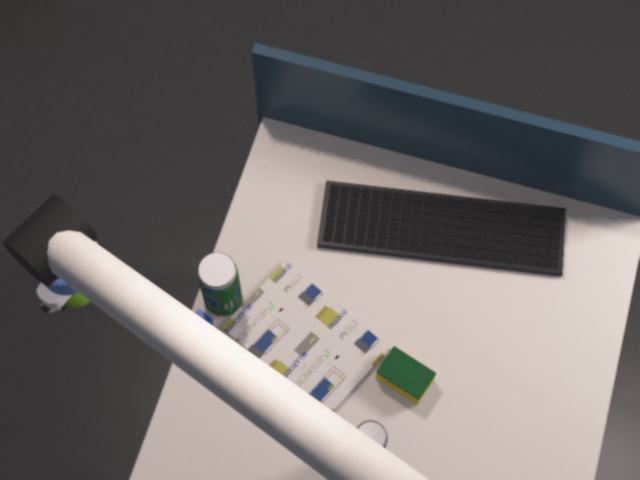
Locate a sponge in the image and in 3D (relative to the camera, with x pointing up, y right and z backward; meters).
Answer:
(405, 375), at (-0.224, 0.142, -1.825)

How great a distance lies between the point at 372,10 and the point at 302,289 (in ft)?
5.099

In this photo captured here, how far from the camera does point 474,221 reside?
6.447ft

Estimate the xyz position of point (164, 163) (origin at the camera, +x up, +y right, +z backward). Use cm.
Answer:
(21.2, -43.1, -305.2)

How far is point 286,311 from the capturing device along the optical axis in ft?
6.236

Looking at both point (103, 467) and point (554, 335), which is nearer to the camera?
point (554, 335)

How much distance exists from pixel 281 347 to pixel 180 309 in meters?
0.676

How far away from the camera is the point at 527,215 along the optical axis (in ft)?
6.455

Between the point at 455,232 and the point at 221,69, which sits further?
the point at 221,69

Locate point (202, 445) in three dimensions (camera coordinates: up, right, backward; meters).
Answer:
(-0.339, -0.194, -1.817)

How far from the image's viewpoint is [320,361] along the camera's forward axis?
186.5 cm

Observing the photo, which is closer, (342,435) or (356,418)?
(342,435)

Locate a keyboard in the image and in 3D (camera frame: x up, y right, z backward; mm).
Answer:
[443, 228], at (20, 219, -1956)

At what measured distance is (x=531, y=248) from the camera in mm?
1941

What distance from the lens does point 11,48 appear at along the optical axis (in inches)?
126.04

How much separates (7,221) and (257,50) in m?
1.358

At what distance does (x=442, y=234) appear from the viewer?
1955mm

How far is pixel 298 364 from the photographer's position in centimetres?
186.3

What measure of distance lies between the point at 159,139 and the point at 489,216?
4.484 feet
